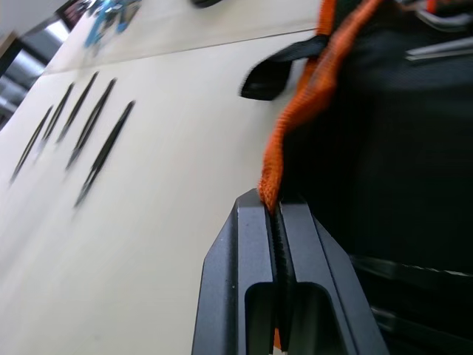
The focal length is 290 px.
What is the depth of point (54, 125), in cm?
40.4
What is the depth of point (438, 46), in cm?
12.9
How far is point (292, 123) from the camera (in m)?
0.100
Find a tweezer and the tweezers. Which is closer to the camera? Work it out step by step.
Tweezer: pixel (106, 149), depth ≈ 27.9 cm
Tweezers: pixel (77, 106), depth ≈ 38.5 cm
Comparison: 27.9 < 38.5
Answer: tweezer
